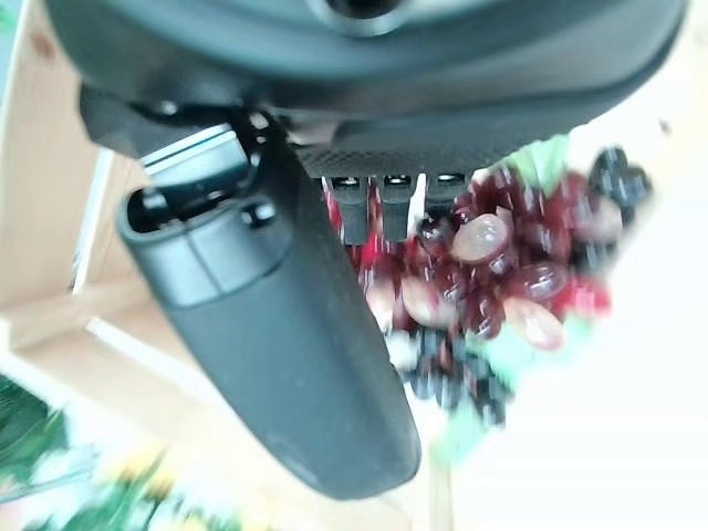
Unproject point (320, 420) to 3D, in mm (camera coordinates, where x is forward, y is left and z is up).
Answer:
(76, 7, -33)

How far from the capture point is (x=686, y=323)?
0.543 ft

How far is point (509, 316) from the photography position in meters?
0.186

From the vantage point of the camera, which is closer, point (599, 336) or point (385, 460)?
point (385, 460)

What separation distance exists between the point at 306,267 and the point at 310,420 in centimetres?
3.7

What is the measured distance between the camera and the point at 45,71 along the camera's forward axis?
157 mm

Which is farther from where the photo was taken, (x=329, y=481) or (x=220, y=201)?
(x=329, y=481)

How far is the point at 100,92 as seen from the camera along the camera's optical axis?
50 millimetres

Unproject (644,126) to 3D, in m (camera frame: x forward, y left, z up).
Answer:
(0.184, -0.166, 0.085)

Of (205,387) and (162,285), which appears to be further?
(205,387)

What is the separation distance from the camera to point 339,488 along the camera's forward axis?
0.091 meters

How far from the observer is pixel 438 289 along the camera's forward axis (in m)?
0.193

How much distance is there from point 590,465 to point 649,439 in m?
0.036

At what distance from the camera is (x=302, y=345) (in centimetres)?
6.5

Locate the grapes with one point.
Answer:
(498, 278)

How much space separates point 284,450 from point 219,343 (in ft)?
0.116

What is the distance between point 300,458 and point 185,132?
74 mm

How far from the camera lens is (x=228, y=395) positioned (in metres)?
0.069
